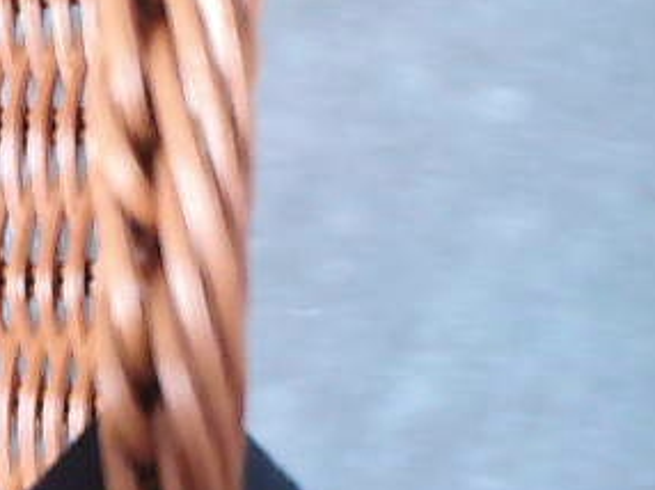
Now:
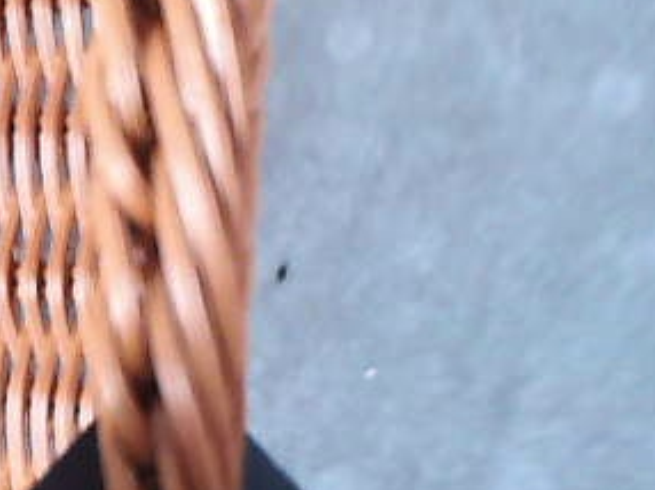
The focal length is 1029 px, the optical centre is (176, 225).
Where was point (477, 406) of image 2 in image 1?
[384, 339]
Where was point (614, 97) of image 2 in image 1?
[499, 107]
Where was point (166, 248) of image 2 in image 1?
moved
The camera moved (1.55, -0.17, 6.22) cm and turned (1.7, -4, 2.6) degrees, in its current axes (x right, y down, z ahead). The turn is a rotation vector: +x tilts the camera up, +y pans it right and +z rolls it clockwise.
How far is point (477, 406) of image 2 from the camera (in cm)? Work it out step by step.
In image 1: (384, 339)
Lens distortion: small
With the camera's turn undone = (384, 339) rotated by (-1.7, 4, -2.6) degrees = (467, 361)
Disparity in y = 361 - 406 = -45 px
Pixels from centre = 361 - 225 = 136 px
Depth = (focal length · move down - pixels from centre · move ahead) / disparity = (1029 · (-0.17) - 136 · 6.22) / (-45) = (-174.93 - 845.92) / (-45) = -1020.85 / (-45) = 22.7 cm
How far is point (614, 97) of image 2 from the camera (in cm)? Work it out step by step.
In image 1: (499, 107)
Lens distortion: small
With the camera's turn undone = (499, 107) rotated by (-1.7, 4, -2.6) degrees = (573, 119)
Disparity in x = 573 - 614 = -41 px
Pixels from centre = 573 - 176 = 397 px
Depth = (focal length · move right - pixels from centre · move ahead) / disparity = (1029 · 1.55 - 397 · 6.22) / (-41) = (1594.95 - 2469.34) / (-41) = -874.39 / (-41) = 21.3 cm
